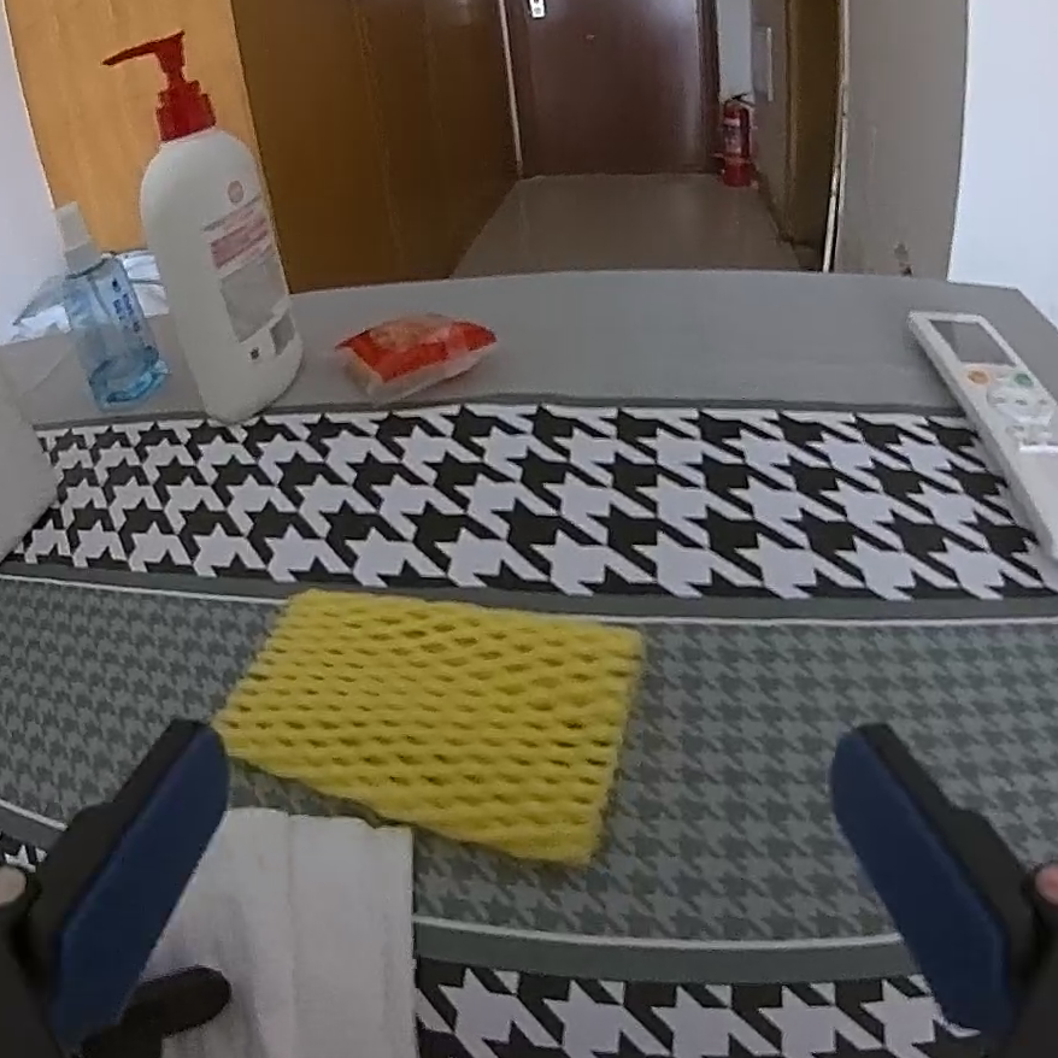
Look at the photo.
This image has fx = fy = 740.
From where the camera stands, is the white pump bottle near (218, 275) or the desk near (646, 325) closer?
The white pump bottle.
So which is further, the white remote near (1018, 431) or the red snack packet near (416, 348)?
The red snack packet.
